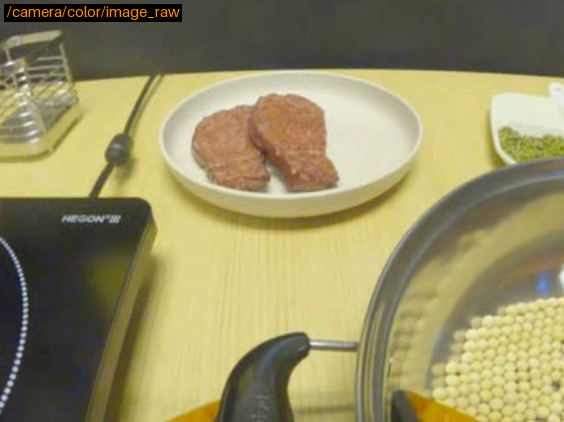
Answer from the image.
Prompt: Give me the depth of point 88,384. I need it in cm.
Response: 15.6

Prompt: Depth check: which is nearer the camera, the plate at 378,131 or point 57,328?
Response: point 57,328

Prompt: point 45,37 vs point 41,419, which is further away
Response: point 45,37

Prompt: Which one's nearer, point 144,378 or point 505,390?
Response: point 505,390

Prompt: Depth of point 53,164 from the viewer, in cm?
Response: 38.8

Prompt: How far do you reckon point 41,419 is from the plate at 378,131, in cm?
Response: 35.5

